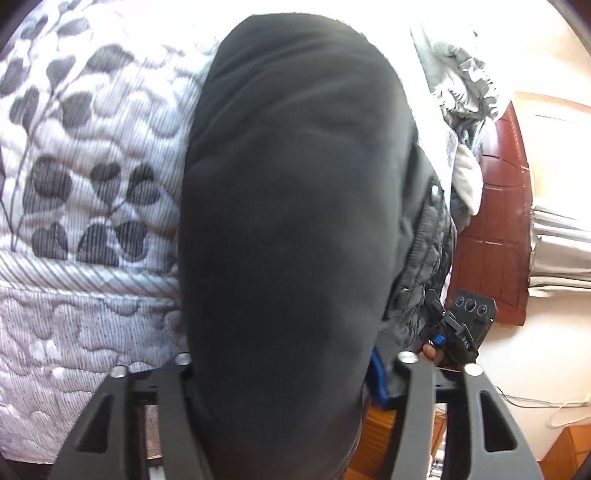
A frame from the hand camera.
Prompt: How far is the point at (259, 81) from me, looking through this camera? Use cm. Say it as you would aloud.
Response: eight centimetres

Prompt: How far is the point at (289, 211) from me, looking through this camera? Use cm. Say it as you would aloud.
Response: seven centimetres

Prompt: How far is the point at (135, 192) from me, looking through this camera? Use cm. Say it as you would aloud.
Response: nine centimetres

Prompt: How far is the point at (481, 148) from me, looking through this camera? Use cm. Say it as you would aloud.
Response: ninety-five centimetres

Prompt: How far is the point at (310, 377) from me, looking through this camera? Use cm. Say it as you would aloud.
Response: seven centimetres

Prompt: How far is the point at (274, 405) from me, looking through this camera? Use cm. Say it as you would aloud.
Response: six centimetres

Prompt: Between the point at (281, 162) and the point at (481, 148), what's the distance? Use cm. Say it as you would aloud.
Response: one hundred forty-seven centimetres

Prompt: Is the camera more than 4 centimetres away from the point at (281, 162)? Answer yes or no.
Response: yes

